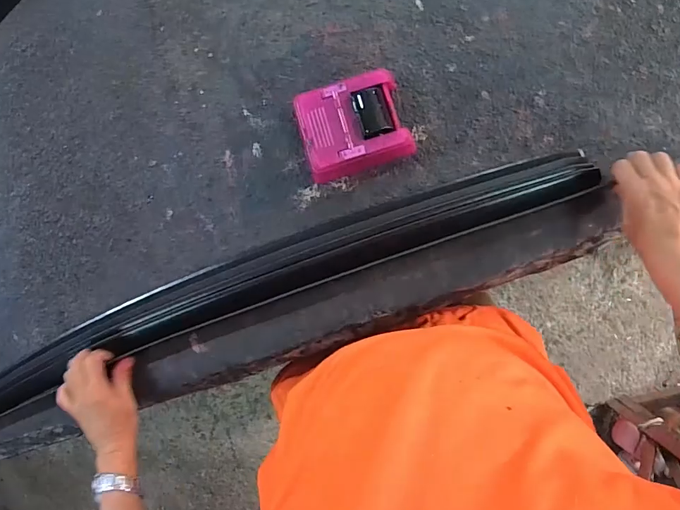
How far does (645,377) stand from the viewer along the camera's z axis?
1.242 meters

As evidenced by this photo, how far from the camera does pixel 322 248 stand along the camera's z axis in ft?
1.544

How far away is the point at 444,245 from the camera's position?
462mm

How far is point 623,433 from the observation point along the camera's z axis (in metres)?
1.184

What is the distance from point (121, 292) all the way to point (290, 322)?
22.5 cm

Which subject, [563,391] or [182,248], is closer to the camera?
[563,391]

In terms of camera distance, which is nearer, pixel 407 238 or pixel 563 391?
pixel 563 391

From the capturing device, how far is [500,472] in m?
0.234

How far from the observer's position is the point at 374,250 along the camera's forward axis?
465 mm

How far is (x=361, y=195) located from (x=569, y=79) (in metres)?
0.287

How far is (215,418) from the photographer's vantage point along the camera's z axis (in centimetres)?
135.5

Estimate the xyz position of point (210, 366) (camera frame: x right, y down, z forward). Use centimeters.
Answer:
(-15.9, 13.0, 49.5)

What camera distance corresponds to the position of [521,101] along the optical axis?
1.452ft

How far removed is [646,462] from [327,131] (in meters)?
1.255

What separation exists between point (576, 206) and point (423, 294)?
0.669 feet

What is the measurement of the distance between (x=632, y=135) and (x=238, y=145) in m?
0.473

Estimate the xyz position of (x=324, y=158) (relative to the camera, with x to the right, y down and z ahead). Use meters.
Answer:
(-0.018, -0.099, 0.439)

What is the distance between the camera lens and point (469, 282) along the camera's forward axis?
1.529 feet

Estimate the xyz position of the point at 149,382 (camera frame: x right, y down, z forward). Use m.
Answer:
(-0.253, 0.158, 0.507)

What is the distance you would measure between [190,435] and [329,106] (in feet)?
4.282
